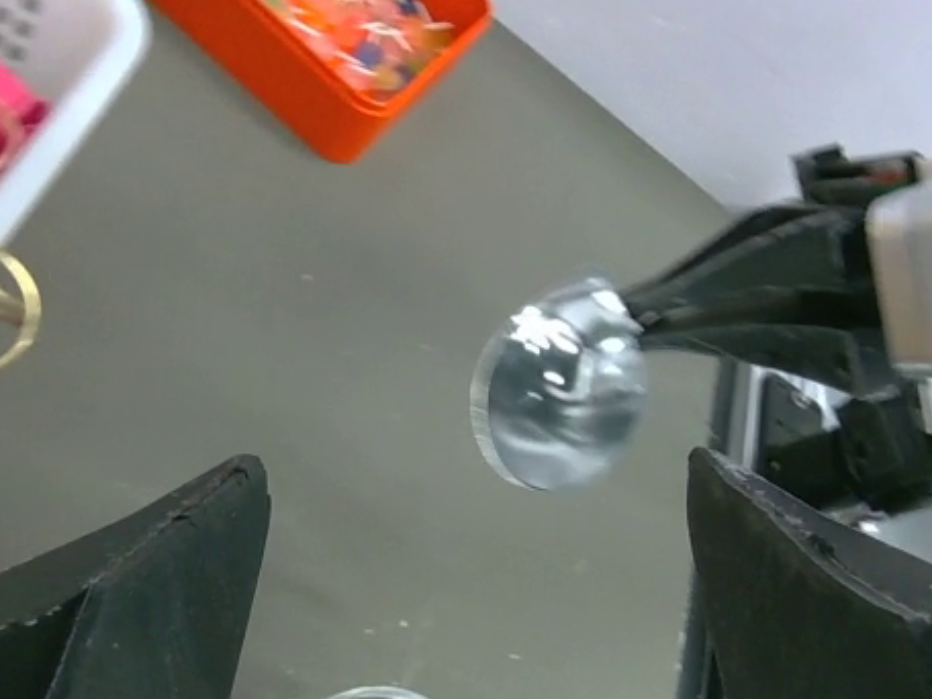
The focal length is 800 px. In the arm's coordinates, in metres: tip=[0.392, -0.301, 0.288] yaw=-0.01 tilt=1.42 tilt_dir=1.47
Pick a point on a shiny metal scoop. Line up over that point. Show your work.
Shiny metal scoop: at (561, 387)
Spot straight below the gripper: (171, 677)
Offset right in the picture ≈ 0.071 m
Offset up in the picture ≈ 0.070 m
Picture right, in the arm's axes = (cos(yaw), sin(yaw)) = (cos(-0.01), sin(-0.01)) = (1.000, -0.010)
Picture up, in the arm's axes = (-sin(yaw), cos(yaw)) = (0.010, 1.000)
Move = offset right × picture right + offset up × picture up = 0.071 × (1.000, -0.010) + 0.070 × (0.010, 1.000) = (0.072, 0.069) m
Target = tip + move = (0.392, -0.301) + (0.072, 0.069) = (0.464, -0.232) m
Distance to move = √(0.072² + 0.069²) = 0.100 m
Lined up before the move (within 0.02 m)? 0.100 ≥ 0.02, so no
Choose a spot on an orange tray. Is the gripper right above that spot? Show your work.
Orange tray: at (338, 121)
Spot straight below the gripper: (171, 677)
Offset right in the picture ≈ 0.032 m
Offset up in the picture ≈ 0.324 m
Picture right, in the arm's axes = (cos(yaw), sin(yaw)) = (cos(-0.01), sin(-0.01)) = (1.000, -0.010)
Picture up, in the arm's axes = (-sin(yaw), cos(yaw)) = (0.010, 1.000)
Move = offset right × picture right + offset up × picture up = 0.032 × (1.000, -0.010) + 0.324 × (0.010, 1.000) = (0.035, 0.324) m
Target = tip + move = (0.392, -0.301) + (0.035, 0.324) = (0.427, 0.023) m
Distance to move = √(0.035² + 0.324²) = 0.326 m
Lined up (within 0.02 m)? 0.326 ≥ 0.02, so no
